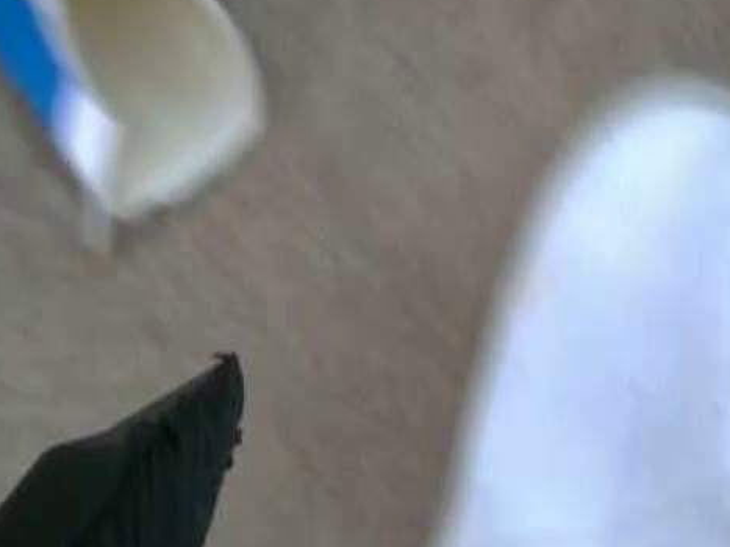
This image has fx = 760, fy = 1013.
Can you estimate how far the point at <85, 228> is from the point at <155, 92>?
(a) 4.2 centimeters (b) 6.9 centimeters
(a)
At what distance from the camera does the point at <85, 228> appear?
(a) 14.9 centimeters (b) 27.1 centimeters (c) 89.6 centimeters (d) 49.3 centimeters
(b)
Checking: how far is the point at <185, 502> from my camera right now?
(a) 1.8 centimeters (b) 10.6 centimeters (c) 3.3 centimeters (d) 5.9 centimeters
(b)
